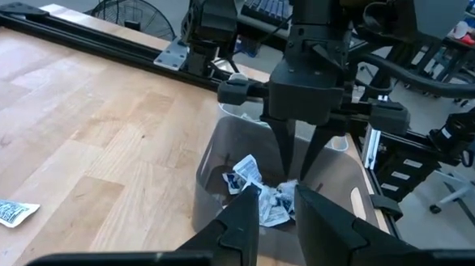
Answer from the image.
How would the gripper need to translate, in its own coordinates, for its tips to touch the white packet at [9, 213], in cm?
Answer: 23.8 centimetres to the left, 8.6 centimetres down and 11.3 centimetres forward.
